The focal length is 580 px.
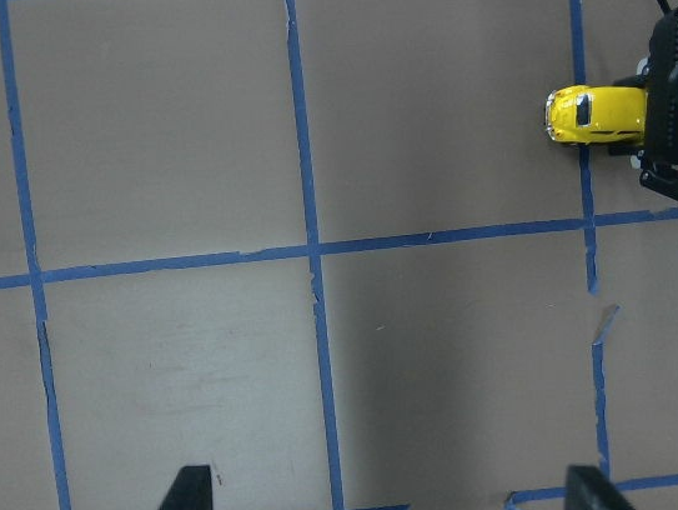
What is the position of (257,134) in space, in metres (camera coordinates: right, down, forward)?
(-0.070, -0.103, 0.499)

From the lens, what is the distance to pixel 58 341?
504 mm

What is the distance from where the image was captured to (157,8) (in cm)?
49.3

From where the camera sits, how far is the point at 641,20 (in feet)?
1.641

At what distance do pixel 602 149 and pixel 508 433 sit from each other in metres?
0.264

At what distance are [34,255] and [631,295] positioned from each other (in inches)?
20.65

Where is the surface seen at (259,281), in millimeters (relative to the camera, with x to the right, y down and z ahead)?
(-70, 24, 505)

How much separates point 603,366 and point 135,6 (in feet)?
1.683

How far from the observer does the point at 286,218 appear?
0.503m

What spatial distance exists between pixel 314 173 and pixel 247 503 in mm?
300

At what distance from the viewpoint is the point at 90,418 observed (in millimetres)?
507

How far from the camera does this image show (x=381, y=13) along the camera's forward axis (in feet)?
1.630

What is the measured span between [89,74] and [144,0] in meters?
0.078

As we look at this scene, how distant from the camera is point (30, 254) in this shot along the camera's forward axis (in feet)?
1.642

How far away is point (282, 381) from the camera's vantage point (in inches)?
20.05

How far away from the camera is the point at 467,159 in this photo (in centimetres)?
50.3

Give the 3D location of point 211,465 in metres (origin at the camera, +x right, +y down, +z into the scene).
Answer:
(-0.114, 0.188, 0.511)

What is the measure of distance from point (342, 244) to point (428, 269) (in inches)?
3.10
